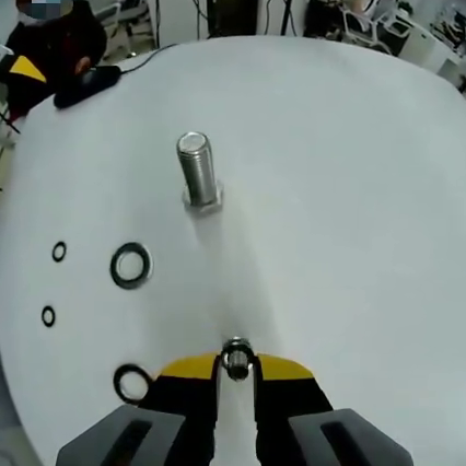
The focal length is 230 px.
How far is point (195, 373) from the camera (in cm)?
8.0
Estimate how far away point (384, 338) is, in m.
0.143
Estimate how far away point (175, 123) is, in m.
0.199
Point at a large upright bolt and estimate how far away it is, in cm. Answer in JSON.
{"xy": [198, 172], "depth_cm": 12.7}
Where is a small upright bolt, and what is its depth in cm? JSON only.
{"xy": [237, 361], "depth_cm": 11.4}
